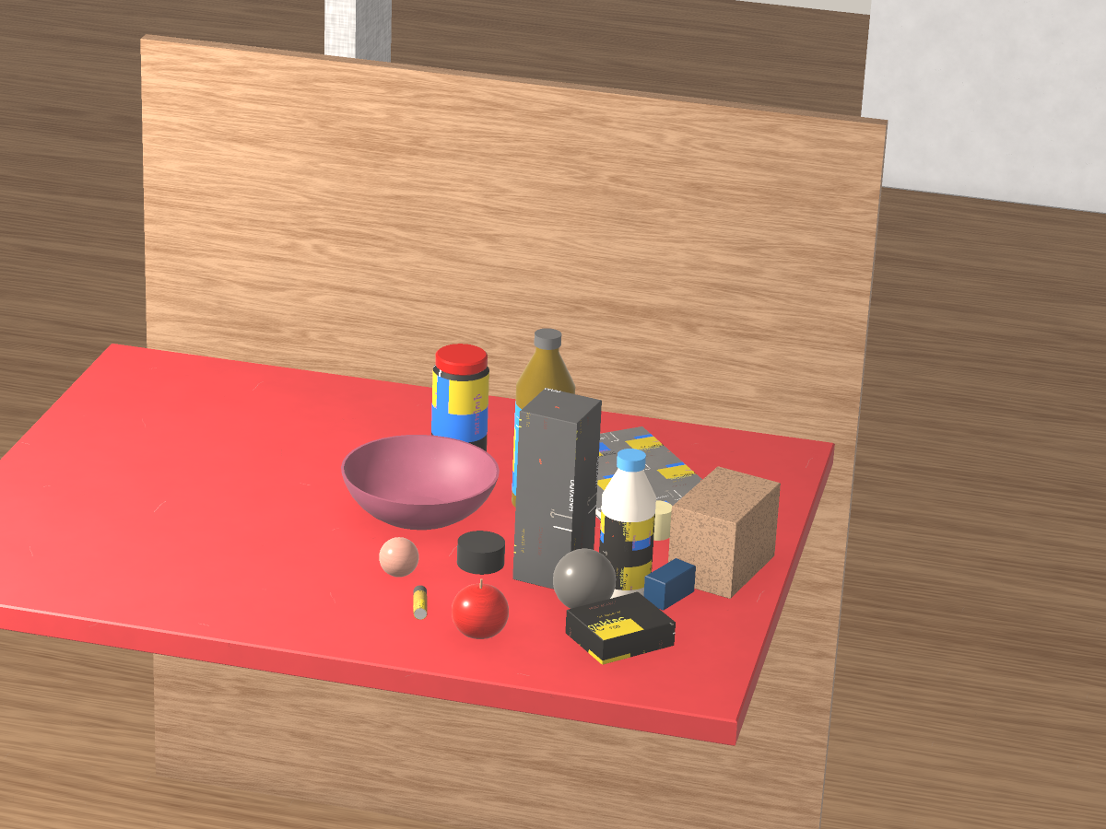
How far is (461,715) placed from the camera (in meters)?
3.913

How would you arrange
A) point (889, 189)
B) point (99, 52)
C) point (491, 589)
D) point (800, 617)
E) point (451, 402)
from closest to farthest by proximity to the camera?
point (491, 589) < point (451, 402) < point (800, 617) < point (889, 189) < point (99, 52)

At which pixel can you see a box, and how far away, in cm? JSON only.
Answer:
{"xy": [725, 529], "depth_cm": 305.7}

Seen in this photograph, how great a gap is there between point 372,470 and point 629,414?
505 millimetres

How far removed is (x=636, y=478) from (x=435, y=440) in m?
0.349

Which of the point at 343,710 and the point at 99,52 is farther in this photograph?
the point at 99,52

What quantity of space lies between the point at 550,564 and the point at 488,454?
22.1 centimetres

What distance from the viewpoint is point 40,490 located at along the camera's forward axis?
3.251 metres

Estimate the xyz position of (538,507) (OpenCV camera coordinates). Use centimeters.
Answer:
(-1.5, 9.9, 305.8)

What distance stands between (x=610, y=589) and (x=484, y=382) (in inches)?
14.30

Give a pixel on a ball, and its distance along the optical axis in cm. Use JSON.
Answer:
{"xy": [398, 556], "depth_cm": 307.6}

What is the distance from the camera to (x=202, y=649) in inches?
117.08

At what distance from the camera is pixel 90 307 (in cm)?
557.0

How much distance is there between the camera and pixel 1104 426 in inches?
207.26

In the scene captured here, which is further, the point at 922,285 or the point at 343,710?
the point at 922,285

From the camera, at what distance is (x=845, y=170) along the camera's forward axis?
346.6 cm

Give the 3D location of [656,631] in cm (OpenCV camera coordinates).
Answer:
(10.7, 22.4, 297.0)

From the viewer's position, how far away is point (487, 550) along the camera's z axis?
10.198ft

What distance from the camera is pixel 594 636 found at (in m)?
2.951
